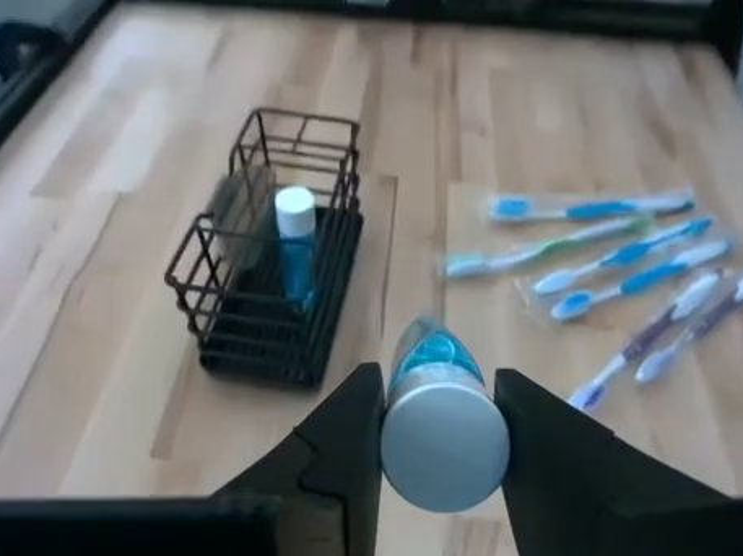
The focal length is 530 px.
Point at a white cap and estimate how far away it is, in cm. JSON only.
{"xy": [295, 200], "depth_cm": 31.8}
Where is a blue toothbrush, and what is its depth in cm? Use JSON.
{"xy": [581, 301], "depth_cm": 41.9}
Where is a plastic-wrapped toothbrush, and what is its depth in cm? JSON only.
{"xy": [465, 265], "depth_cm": 43.4}
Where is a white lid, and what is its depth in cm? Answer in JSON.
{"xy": [443, 433], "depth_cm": 9.1}
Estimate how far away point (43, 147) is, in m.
0.481
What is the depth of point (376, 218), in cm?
46.5
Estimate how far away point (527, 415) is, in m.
0.083
